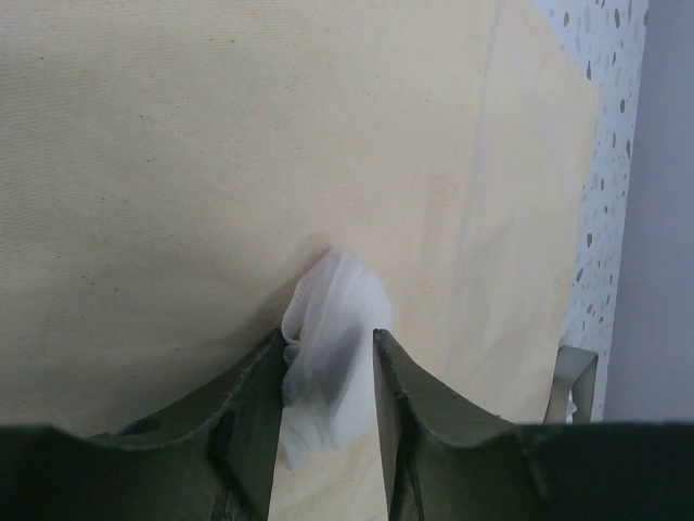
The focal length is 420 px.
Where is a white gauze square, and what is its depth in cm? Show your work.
Location: (336, 315)
Opposite edges: (335, 449), (337, 249)
Span in the image = √((337 − 335)² + (449 − 249)²) = 200 px
Real span ≈ 7.0 cm
Distance = focal length × real span ÷ span in the image = 420 × 7.0 ÷ 200 = 14.7 cm
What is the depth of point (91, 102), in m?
0.095
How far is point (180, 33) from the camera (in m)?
0.107
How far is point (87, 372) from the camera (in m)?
0.103
